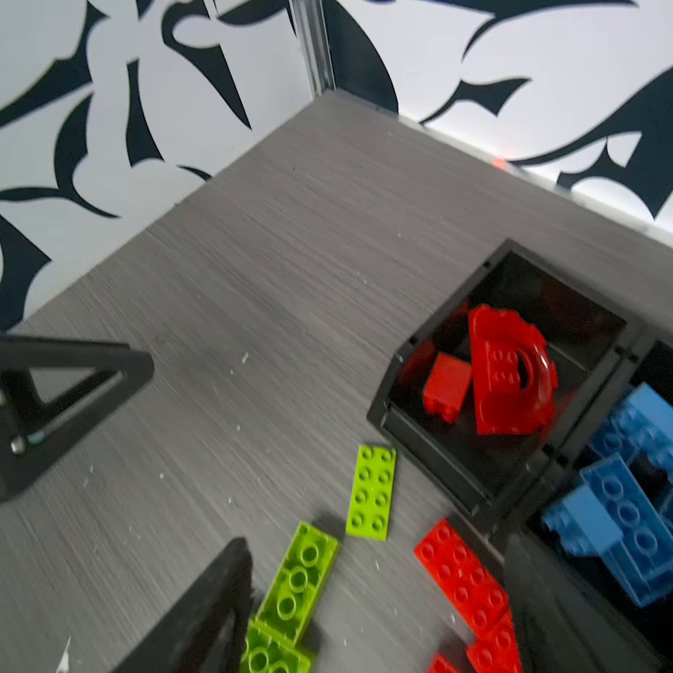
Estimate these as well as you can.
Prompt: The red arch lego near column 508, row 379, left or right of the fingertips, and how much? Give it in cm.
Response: right 10.0

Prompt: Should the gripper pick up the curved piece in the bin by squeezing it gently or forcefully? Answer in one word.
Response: Gently

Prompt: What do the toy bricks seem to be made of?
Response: Hard plastic

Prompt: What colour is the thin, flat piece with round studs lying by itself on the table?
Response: Lime green

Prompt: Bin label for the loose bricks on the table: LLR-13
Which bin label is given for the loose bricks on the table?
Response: LLR-13

